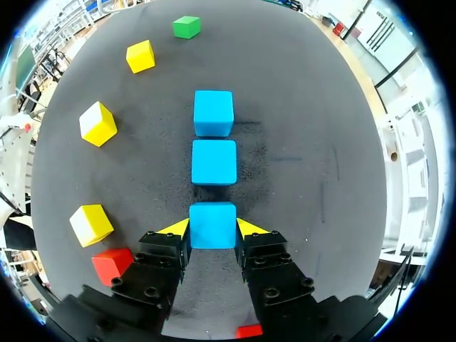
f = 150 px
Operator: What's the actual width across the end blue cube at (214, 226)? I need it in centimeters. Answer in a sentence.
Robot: The estimated width of the end blue cube at (214, 226) is 2.8 centimeters.
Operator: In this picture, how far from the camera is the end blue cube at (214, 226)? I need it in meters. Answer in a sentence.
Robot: The z-distance from the camera to the end blue cube at (214, 226) is 0.087 meters.
